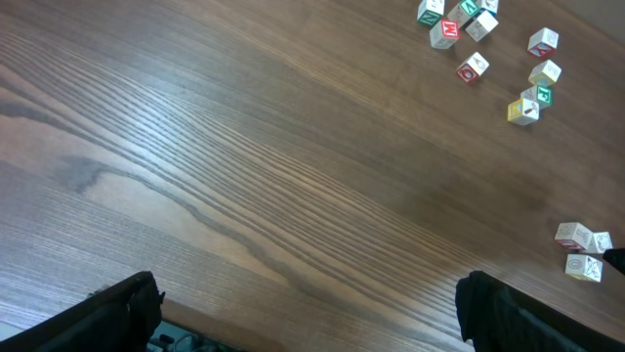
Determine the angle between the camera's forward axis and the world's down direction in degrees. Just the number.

16

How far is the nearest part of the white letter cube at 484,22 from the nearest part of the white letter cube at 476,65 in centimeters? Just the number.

5.1

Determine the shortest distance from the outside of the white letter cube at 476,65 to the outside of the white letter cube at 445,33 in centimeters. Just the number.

3.4

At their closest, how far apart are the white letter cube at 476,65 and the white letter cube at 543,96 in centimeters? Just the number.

8.1

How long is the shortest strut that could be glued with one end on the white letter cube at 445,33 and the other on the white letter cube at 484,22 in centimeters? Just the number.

4.2

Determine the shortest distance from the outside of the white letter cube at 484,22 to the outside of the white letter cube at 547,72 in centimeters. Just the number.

9.9

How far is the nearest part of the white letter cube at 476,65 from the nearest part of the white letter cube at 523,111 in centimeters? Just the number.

7.2

